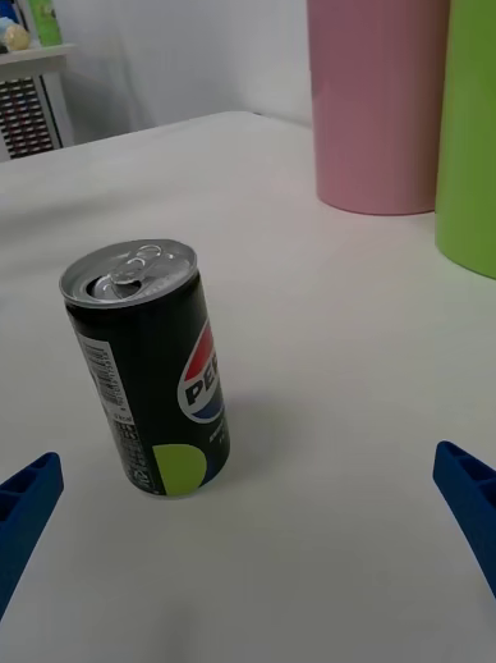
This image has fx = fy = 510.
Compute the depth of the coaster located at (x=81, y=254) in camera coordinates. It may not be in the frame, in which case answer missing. missing
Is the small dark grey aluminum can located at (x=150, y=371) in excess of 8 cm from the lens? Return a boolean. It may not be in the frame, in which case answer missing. true
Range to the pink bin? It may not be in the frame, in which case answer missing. 38 cm
